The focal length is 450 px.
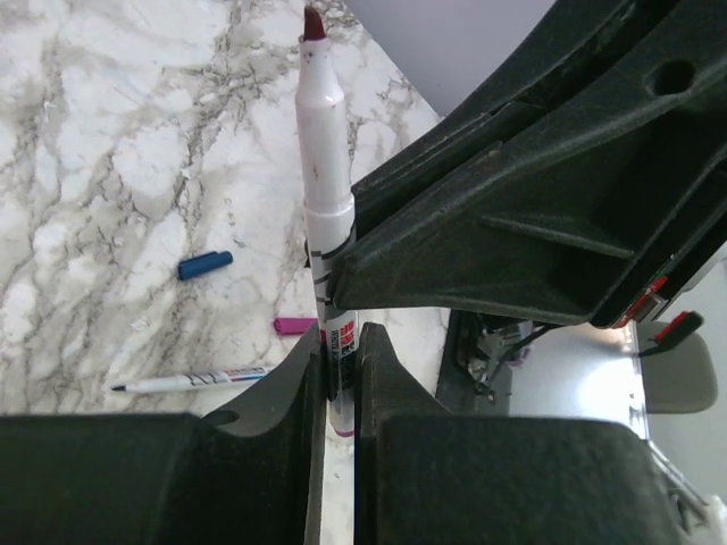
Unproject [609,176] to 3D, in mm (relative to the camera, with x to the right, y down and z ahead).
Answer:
(61, -26, 111)

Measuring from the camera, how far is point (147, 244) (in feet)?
0.975

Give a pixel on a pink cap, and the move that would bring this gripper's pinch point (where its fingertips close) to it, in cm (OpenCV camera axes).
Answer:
(293, 325), offset (-5.1, 1.8, 20.2)

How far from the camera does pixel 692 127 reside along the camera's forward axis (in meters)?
0.101

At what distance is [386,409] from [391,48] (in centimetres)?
64.5

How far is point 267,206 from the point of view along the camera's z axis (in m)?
0.379

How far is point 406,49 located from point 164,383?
1.812ft

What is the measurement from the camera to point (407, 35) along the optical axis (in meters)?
0.610

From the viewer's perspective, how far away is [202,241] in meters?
0.327

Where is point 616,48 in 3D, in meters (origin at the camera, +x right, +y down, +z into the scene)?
(0.057, -0.053, 0.101)

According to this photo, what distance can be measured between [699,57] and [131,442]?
0.371 ft

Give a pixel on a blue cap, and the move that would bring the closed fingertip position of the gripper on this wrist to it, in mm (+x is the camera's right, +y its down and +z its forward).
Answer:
(203,265), offset (-107, -28, 162)

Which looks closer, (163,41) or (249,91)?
(163,41)

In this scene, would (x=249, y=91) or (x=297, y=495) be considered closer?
(x=297, y=495)

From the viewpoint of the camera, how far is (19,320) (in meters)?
0.237

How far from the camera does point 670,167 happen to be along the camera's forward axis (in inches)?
4.14

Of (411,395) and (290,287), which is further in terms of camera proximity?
(290,287)

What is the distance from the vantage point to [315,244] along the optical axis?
91 mm

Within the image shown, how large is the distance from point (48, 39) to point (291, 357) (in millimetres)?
321
